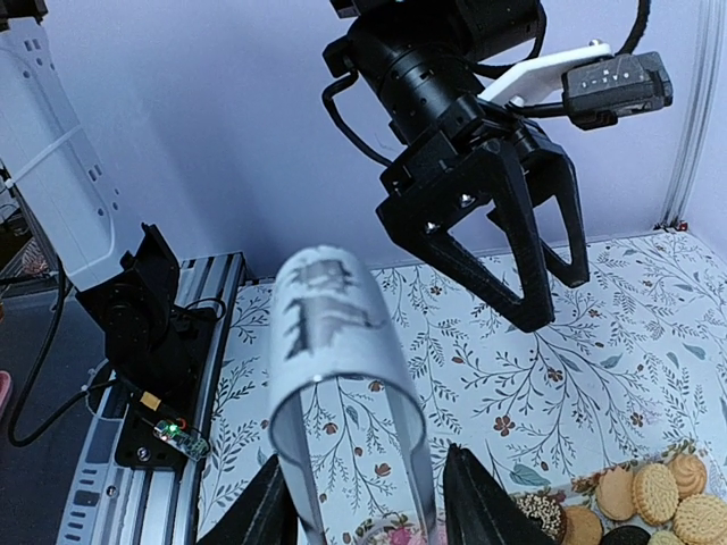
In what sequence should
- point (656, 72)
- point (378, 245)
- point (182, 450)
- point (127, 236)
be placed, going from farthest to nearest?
1. point (378, 245)
2. point (182, 450)
3. point (127, 236)
4. point (656, 72)

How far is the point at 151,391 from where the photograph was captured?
0.297m

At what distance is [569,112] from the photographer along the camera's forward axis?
0.487 ft

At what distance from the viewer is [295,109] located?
16.47 inches

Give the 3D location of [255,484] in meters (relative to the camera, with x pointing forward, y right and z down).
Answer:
(0.075, -0.024, 0.048)

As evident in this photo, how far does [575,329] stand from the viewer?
0.358 m

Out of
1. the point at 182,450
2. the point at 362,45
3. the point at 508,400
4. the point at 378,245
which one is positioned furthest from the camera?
the point at 378,245

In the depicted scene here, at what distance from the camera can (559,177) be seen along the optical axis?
21.0cm

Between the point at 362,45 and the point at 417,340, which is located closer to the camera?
the point at 362,45

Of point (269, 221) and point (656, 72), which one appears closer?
point (656, 72)

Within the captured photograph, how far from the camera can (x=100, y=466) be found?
26.0cm

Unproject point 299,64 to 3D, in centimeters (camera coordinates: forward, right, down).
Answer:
(38.7, -7.3, -23.0)

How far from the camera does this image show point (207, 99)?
397 mm

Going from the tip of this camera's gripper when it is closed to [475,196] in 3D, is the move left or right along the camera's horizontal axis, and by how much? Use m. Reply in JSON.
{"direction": "right", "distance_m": 0.043}

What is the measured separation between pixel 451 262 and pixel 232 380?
26.4 centimetres

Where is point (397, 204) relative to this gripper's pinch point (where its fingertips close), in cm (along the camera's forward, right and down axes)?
(7.6, 1.3, -8.1)

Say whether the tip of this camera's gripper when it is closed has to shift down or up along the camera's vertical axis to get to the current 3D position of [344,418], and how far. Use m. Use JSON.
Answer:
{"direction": "down", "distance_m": 0.070}

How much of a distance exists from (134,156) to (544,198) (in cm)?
46.9

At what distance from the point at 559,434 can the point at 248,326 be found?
32.2cm

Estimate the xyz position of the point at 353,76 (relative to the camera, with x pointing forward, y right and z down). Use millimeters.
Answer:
(228, -7, -124)

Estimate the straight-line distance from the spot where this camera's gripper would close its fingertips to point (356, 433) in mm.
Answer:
216

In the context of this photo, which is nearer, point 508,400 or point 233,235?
point 508,400

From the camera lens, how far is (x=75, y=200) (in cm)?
20.4

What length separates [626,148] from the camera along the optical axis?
1.547ft

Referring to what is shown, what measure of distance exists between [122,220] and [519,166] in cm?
25.8

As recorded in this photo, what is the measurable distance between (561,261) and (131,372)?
33.7 cm

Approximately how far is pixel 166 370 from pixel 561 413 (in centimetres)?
34.1
